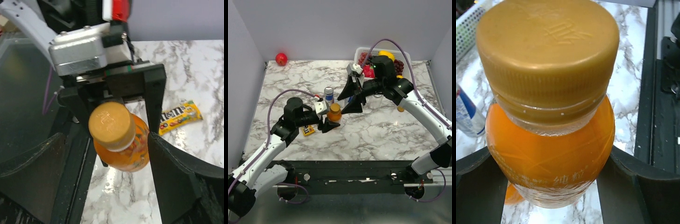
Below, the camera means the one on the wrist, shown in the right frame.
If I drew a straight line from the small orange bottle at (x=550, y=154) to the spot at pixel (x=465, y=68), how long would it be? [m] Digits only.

0.505

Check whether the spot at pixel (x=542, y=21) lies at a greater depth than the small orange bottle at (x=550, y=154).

No.

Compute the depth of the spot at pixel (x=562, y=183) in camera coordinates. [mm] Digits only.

76

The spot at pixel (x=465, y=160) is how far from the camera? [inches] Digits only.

3.4

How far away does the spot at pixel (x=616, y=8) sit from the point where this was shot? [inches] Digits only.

24.2

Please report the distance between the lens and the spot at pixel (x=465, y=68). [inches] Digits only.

18.7

